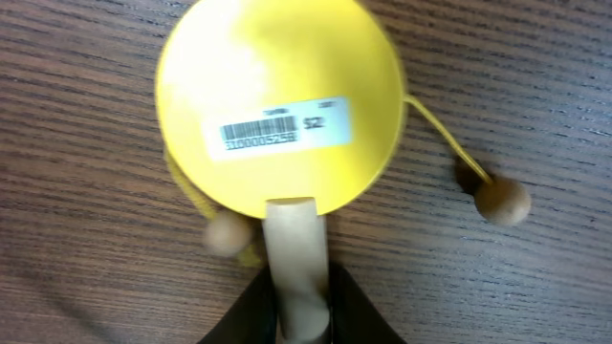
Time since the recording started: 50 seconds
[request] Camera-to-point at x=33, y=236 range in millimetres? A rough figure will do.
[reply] It's about 91mm away.
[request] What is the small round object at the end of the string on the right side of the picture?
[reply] a brown bead
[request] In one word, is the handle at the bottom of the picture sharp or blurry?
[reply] Blurry
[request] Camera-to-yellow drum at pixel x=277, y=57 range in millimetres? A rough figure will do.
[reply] Maybe 61mm.
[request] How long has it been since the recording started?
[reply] It has been 50 seconds since the recording started.
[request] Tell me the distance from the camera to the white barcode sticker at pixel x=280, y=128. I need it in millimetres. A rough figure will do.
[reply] Maybe 67mm.
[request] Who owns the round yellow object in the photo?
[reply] Can't tell from the photo
